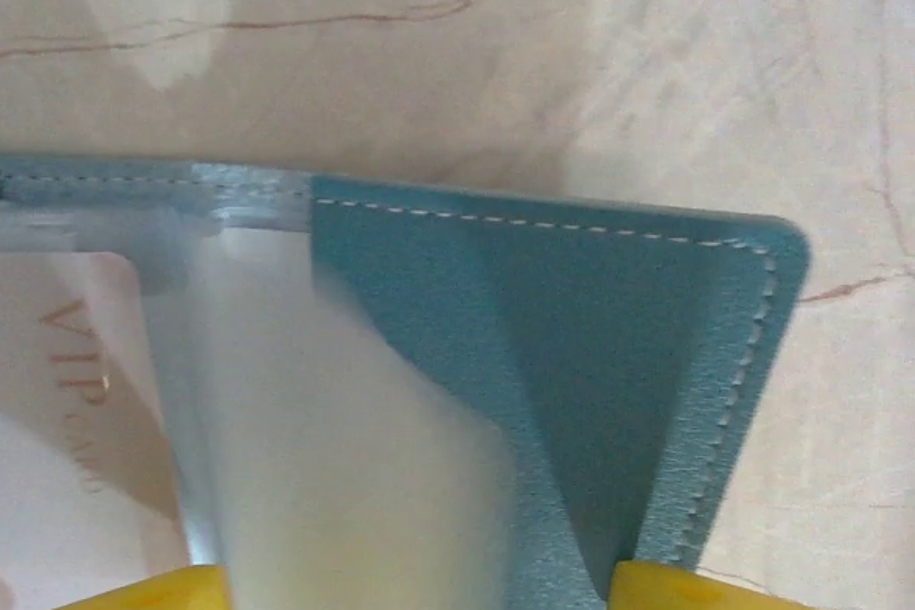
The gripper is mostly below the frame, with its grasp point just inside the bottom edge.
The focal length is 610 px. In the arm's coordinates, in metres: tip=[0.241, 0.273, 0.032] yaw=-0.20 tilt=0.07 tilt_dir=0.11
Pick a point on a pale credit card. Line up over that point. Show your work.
Pale credit card: pixel (28, 456)
Spot straight below the gripper: (415, 554)
Gap right in the picture ~ -0.056 m
Gap up in the picture ~ 0.023 m
Picture right, in the arm's axes = (cos(yaw), sin(yaw)) = (cos(-0.20), sin(-0.20)) = (0.980, -0.199)
Picture up, in the arm's axes = (-sin(yaw), cos(yaw)) = (0.199, 0.980)
Move = gap right * picture right + gap up * picture up = -0.056 * (0.980, -0.199) + 0.023 * (0.199, 0.980) = (-0.050, 0.034) m
Target = tip + move = (0.241, 0.273) + (-0.050, 0.034) = (0.191, 0.307) m
Distance to move = sqrt((-0.050)**2 + 0.034**2) = 0.060 m
Lined up before the move (within 0.02 m)? 0.060 >= 0.02, so no
